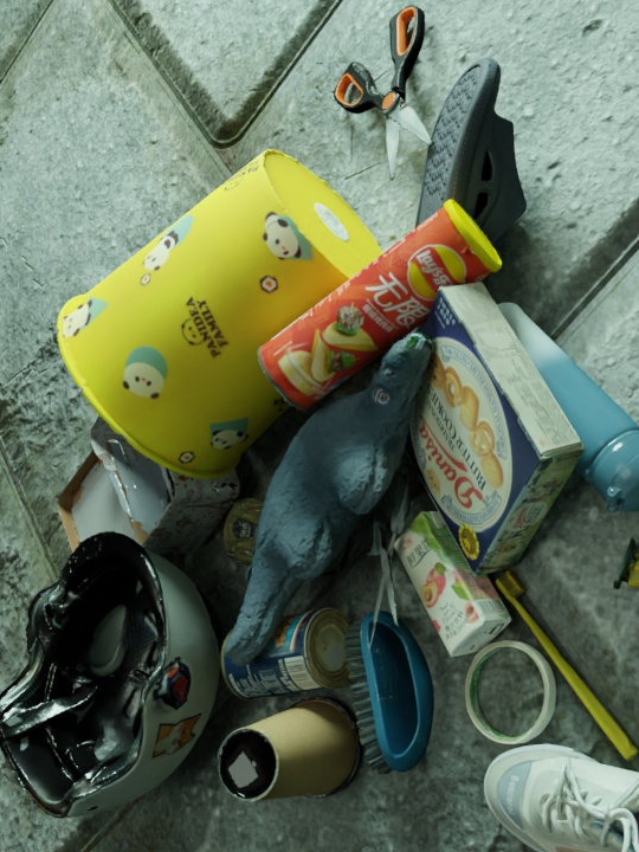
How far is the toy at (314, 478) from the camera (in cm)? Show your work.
Opposite edges: (423, 377), (223, 644)
True span parallel to the image plane ≈ 30.2 cm
Apparent span = √((423 − 223)² + (644 − 377)²) = 334 px
Focal length ≈ 1090 px
Depth = focal length × true span ÷ apparent span = 1090 × 30.2 ÷ 334 = 98.6 cm
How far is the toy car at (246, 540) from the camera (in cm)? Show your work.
Opposite edges: (232, 505), (322, 574)
True span parallel to the image plane ≈ 11.3 cm
Apparent span = √((322 − 232)² + (574 − 505)²) = 113 px
Depth = focal length × true span ÷ apparent span = 1090 × 11.3 ÷ 113 = 109.0 cm
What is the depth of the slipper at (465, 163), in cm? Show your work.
Opposite edges: (495, 61), (472, 219)
True span parallel to the image plane ≈ 14.6 cm
Apparent span = √((495 − 472)² + (219 − 61)²) = 160 px
Depth = focal length × true span ÷ apparent span = 1090 × 14.6 ÷ 160 = 99.5 cm
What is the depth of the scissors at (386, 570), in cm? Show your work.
Opposite edges: (407, 480), (394, 624)
True span parallel to the image plane ≈ 12.8 cm
Apparent span = √((407 − 394)² + (624 − 480)²) = 145 px
Depth = focal length × true span ÷ apparent span = 1090 × 12.8 ÷ 145 = 96.2 cm
